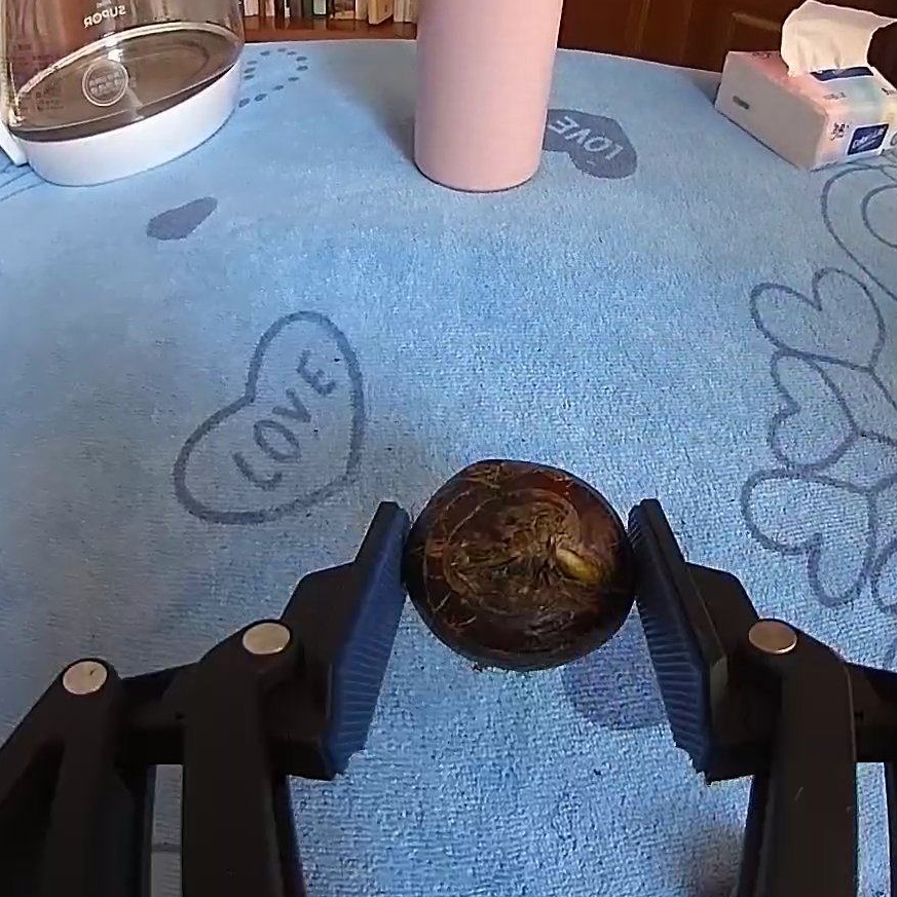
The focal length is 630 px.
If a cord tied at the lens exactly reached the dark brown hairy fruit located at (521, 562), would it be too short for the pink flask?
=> Yes
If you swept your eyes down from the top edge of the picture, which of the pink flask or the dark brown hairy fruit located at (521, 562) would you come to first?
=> The pink flask
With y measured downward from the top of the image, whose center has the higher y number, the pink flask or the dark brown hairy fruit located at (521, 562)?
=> The dark brown hairy fruit
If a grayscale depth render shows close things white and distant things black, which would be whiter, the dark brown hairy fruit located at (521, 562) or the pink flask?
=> The dark brown hairy fruit
